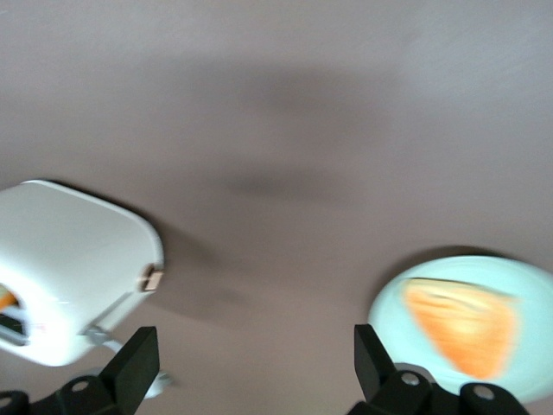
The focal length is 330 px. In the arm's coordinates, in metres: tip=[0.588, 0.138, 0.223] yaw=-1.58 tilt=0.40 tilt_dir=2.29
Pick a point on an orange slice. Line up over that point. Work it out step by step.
Orange slice: pixel (462, 324)
Spot straight below the gripper: (336, 177)
Error right in the picture ~ 0.141 m
Error up in the picture ~ -0.136 m
Picture right, in the arm's axes = (cos(yaw), sin(yaw)) = (cos(-1.58), sin(-1.58)) = (-0.009, -1.000)
Picture up, in the arm's axes = (-sin(yaw), cos(yaw)) = (1.000, -0.009)
Move = error right * picture right + error up * picture up = 0.141 * (-0.009, -1.000) + (-0.136) * (1.000, -0.009) = (-0.137, -0.140) m
Target = tip + move = (0.588, 0.138) + (-0.137, -0.140) = (0.451, -0.002) m
Length of the move = sqrt((-0.137)**2 + (-0.140)**2) = 0.196 m
Lined up to begin with (within 0.02 m)? 0.196 >= 0.02, so no
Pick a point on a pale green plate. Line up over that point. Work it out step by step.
Pale green plate: pixel (390, 310)
Spot straight below the gripper: (336, 177)
Error right in the picture ~ 0.071 m
Error up in the picture ~ -0.153 m
Picture right, in the arm's axes = (cos(yaw), sin(yaw)) = (cos(-1.58), sin(-1.58)) = (-0.009, -1.000)
Picture up, in the arm's axes = (-sin(yaw), cos(yaw)) = (1.000, -0.009)
Move = error right * picture right + error up * picture up = 0.071 * (-0.009, -1.000) + (-0.153) * (1.000, -0.009) = (-0.154, -0.070) m
Target = tip + move = (0.588, 0.138) + (-0.154, -0.070) = (0.434, 0.068) m
Length of the move = sqrt((-0.154)**2 + (-0.070)**2) = 0.169 m
Lined up to begin with (within 0.02 m)? 0.169 >= 0.02, so no
